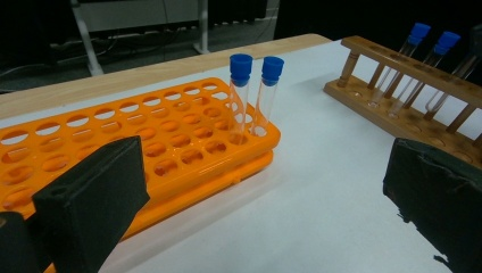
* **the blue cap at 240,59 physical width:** 0.015 meters.
